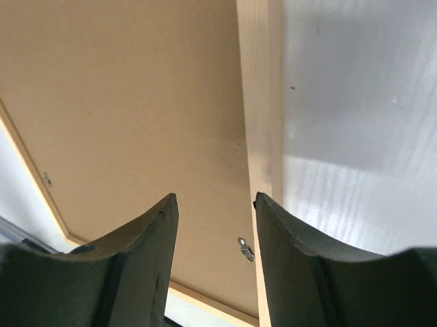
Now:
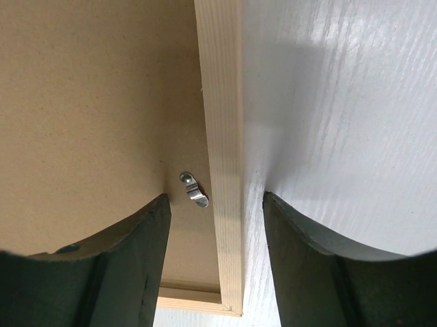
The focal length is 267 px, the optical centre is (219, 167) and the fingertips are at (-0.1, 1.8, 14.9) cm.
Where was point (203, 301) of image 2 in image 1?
[249, 323]
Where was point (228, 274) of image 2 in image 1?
[266, 309]
